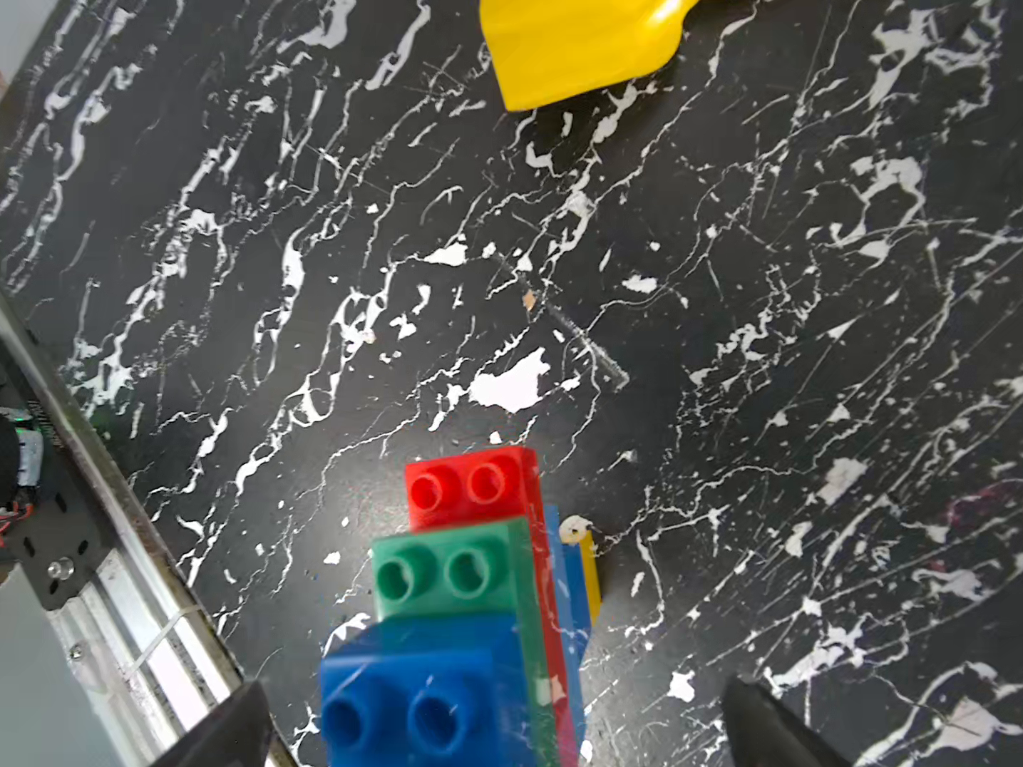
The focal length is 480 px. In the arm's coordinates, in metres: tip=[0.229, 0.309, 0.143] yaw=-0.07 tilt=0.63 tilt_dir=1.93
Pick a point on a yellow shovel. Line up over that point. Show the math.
Yellow shovel: pixel (565, 48)
Where the gripper would land: (582, 586)
Error right in the picture ≈ -0.004 m
Error up in the picture ≈ 0.223 m
Picture right, in the arm's axes = (cos(yaw), sin(yaw)) = (cos(-0.07), sin(-0.07)) = (0.998, -0.070)
Picture up, in the arm's axes = (-sin(yaw), cos(yaw)) = (0.070, 0.998)
Move = error right × picture right + error up × picture up = -0.004 × (0.998, -0.070) + 0.223 × (0.070, 0.998) = (0.012, 0.223) m
Target = tip + move = (0.229, 0.309) + (0.012, 0.223) = (0.241, 0.532) m
Distance to move = √(0.012² + 0.223²) = 0.223 m
Lined up to begin with (within 0.02 m)? 0.223 ≥ 0.02, so no
